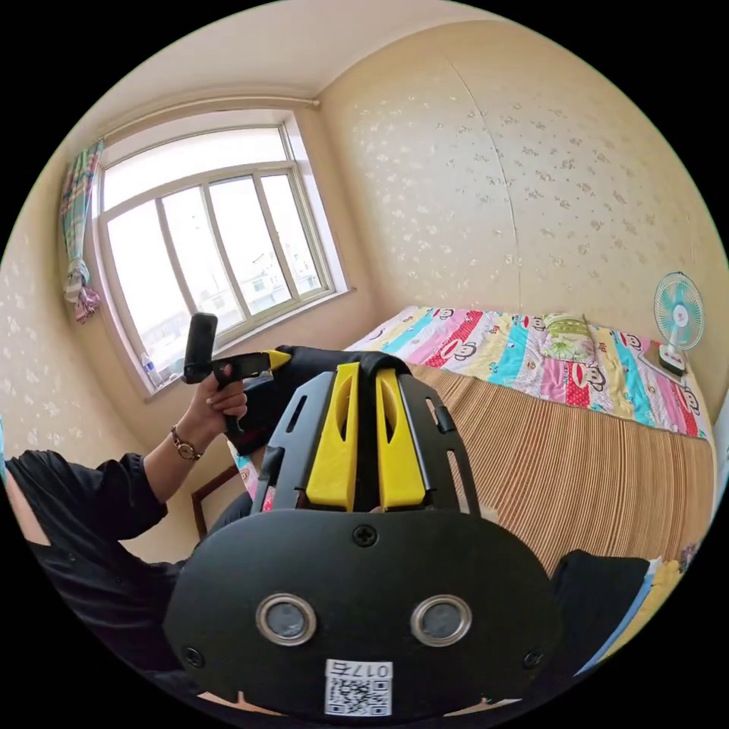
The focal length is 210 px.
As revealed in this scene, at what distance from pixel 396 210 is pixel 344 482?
187.7 cm

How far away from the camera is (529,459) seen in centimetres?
46.0

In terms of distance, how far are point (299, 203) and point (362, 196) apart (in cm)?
57.4

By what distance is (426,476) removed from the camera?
2.51 inches

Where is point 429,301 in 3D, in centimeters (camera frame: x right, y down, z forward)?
(52.3, -57.8, 164.6)

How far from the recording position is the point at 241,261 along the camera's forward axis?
1.362 m

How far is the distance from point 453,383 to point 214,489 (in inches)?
76.59

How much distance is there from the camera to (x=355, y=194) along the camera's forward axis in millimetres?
1530

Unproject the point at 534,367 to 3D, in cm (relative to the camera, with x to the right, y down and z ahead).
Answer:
(73.3, -2.0, 75.6)

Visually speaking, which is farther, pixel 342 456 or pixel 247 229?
pixel 247 229

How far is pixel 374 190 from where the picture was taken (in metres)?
1.395

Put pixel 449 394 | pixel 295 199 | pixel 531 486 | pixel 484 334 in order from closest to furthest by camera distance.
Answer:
1. pixel 531 486
2. pixel 449 394
3. pixel 484 334
4. pixel 295 199

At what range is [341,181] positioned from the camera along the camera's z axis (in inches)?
60.01

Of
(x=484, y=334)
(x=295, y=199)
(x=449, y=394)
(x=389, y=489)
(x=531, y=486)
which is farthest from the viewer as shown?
(x=295, y=199)

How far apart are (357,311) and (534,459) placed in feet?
5.874

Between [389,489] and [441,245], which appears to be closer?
[389,489]

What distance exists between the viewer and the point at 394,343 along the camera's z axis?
4.249ft

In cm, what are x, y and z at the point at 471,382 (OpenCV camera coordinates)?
(43.0, 4.0, 80.6)

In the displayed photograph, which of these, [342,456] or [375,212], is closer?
[342,456]

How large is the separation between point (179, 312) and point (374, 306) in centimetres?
171.4

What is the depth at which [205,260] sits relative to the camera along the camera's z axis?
3.854ft

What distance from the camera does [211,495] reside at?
1318mm

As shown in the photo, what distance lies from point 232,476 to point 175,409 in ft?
2.361
